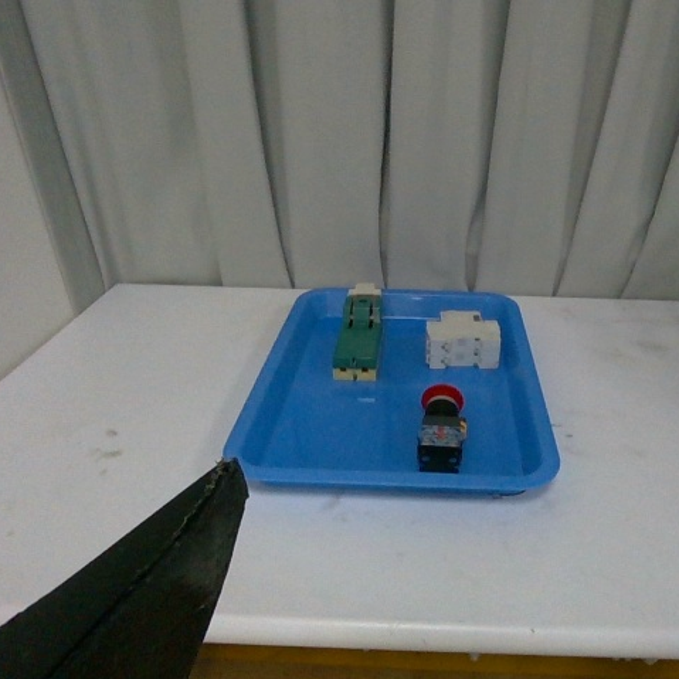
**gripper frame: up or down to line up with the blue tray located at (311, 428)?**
Down

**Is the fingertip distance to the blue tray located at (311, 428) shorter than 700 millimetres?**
Yes

